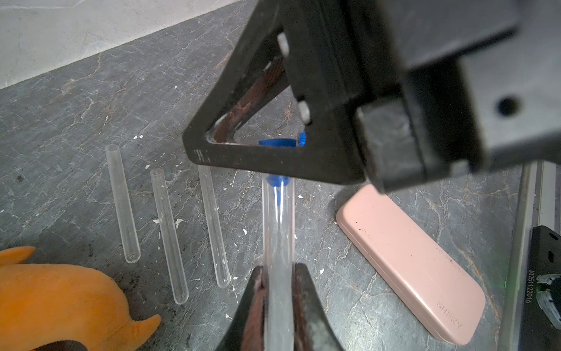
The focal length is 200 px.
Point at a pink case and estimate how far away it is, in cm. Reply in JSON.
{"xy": [439, 291], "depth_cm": 20.6}
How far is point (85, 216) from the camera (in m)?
0.23
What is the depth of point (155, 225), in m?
0.23
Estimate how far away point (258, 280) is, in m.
0.08
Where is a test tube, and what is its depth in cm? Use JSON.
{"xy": [178, 280], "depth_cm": 20.6}
